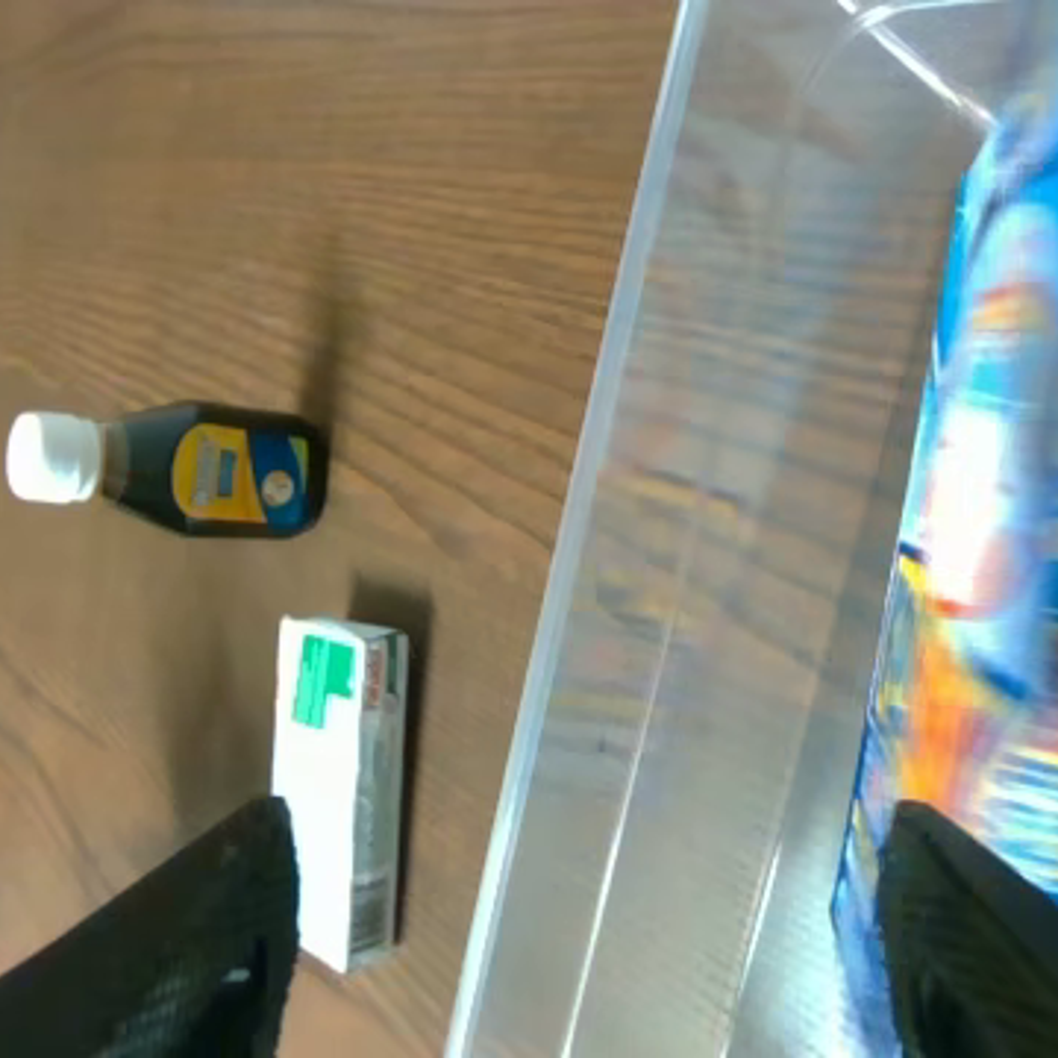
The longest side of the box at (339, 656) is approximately 0.12 meters.
